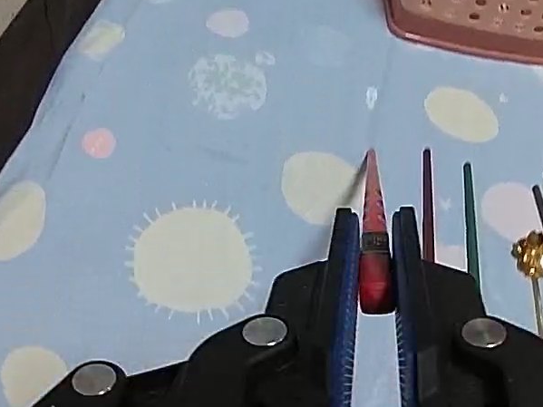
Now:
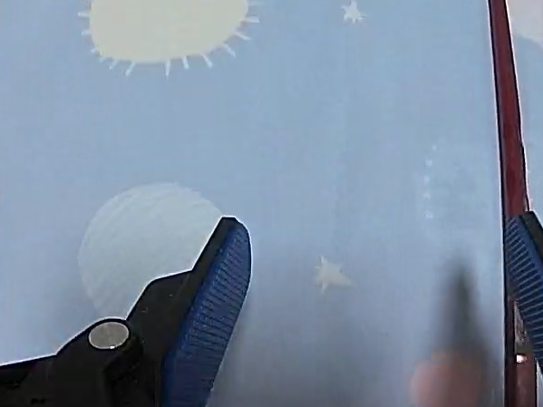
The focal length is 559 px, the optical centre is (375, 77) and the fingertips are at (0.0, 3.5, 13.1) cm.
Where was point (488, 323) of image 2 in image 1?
out of view
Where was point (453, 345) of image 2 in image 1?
out of view
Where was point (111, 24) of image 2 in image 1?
[151, 274]
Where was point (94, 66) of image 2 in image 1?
[142, 308]
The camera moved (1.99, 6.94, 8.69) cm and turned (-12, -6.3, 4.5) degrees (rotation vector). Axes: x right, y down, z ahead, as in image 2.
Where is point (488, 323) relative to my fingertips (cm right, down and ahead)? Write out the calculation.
Same point in image 1: out of view, so can't triangulate
Depth by eye ~ 14.5 cm
Right of the camera ~ 3.2 cm
Down from the camera ~ 7.0 cm
Offset = (right, down, depth) - fingertips = (3.2, 7.0, 14.5) - (0.0, 3.5, 13.1) = (3.2, 3.5, 1.4) cm
Between the fingers? no
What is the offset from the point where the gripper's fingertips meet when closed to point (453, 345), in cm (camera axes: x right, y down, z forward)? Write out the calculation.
Same point in image 1: out of view, so can't triangulate
Depth by eye ~ 14.0 cm
Right of the camera ~ 2.2 cm
Down from the camera ~ 7.4 cm
Offset = (right, down, depth) - fingertips = (2.2, 7.4, 14.0) - (0.0, 3.5, 13.1) = (2.2, 3.9, 0.9) cm
Between the fingers? no
